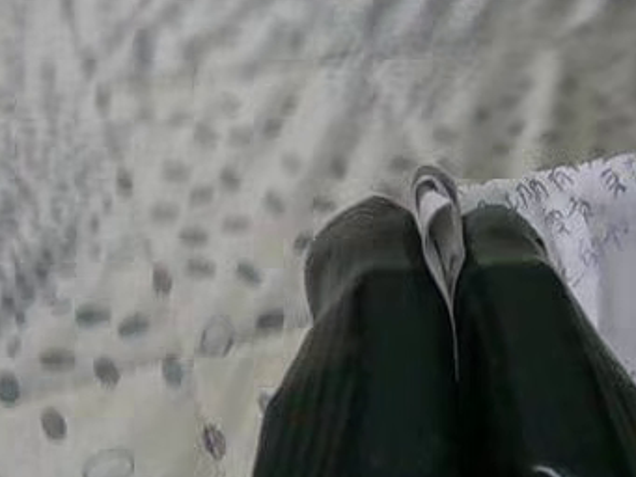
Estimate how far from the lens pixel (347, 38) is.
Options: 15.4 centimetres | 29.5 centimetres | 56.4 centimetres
29.5 centimetres
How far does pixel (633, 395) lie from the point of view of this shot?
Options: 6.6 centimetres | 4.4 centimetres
6.6 centimetres
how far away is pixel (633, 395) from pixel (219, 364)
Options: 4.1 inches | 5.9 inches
5.9 inches
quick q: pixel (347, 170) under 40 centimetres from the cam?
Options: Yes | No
Yes
